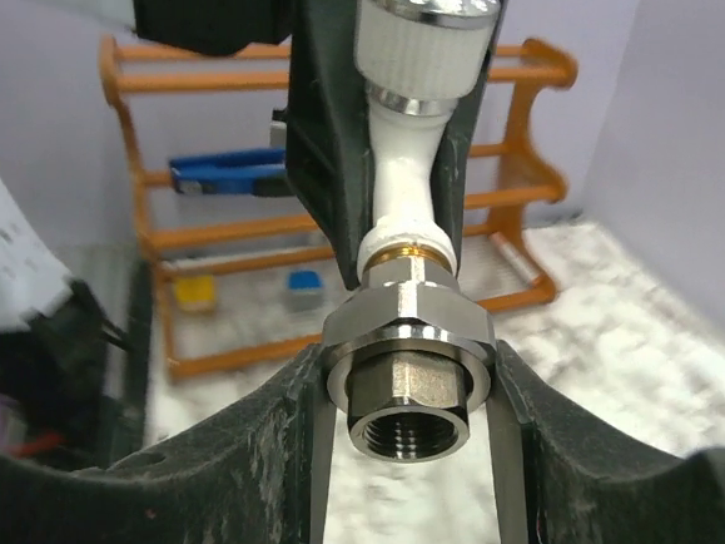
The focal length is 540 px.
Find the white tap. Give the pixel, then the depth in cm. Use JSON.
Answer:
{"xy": [403, 184], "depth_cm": 16.3}

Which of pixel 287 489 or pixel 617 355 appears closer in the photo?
pixel 287 489

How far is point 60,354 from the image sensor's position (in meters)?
0.478

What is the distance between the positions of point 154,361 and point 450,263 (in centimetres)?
55.5

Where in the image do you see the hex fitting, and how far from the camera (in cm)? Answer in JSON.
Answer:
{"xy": [410, 377], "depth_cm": 11.0}

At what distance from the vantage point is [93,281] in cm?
74.1

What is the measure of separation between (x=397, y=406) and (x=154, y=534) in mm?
59

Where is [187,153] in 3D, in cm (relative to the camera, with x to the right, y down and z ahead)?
(-22.5, -15.4, 74.4)

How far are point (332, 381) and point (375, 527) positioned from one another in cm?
40.4

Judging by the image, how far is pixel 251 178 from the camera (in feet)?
1.991

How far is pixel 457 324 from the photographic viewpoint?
116mm

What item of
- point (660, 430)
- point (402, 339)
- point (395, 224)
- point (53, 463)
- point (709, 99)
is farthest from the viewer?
point (709, 99)

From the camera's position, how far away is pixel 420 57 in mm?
147

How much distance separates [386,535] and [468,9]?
44.4 centimetres

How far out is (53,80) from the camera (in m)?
0.660

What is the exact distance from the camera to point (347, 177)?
0.173 meters

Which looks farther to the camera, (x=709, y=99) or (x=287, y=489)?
(x=709, y=99)

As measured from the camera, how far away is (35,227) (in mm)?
754

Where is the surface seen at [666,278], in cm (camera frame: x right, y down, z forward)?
(46.7, 1.0, 78.2)
